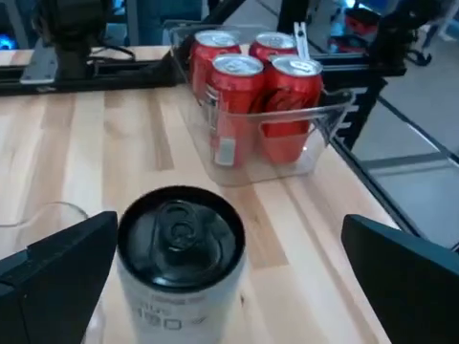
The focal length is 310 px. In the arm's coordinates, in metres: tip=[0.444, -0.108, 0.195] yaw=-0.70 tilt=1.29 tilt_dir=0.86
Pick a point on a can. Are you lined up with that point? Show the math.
Can: pixel (180, 253)
Spot straight below the gripper: (227, 271)
Offset right in the picture ~ -0.019 m
Offset up in the picture ~ 0.006 m
Picture right, in the arm's axes = (cos(yaw), sin(yaw)) = (cos(-0.70), sin(-0.70)) = (0.765, -0.644)
Picture up, in the arm's axes = (-sin(yaw), cos(yaw)) = (0.644, 0.765)
Move = offset right * picture right + offset up * picture up = -0.019 * (0.765, -0.644) + 0.006 * (0.644, 0.765) = (-0.011, 0.017) m
Goal = tip + move = (0.444, -0.108) + (-0.011, 0.017) = (0.433, -0.091) m
Distance to move = sqrt((-0.011)**2 + 0.017**2) = 0.02025 m
Lined up (within 0.02 m)? 0.02025 >= 0.02, so no
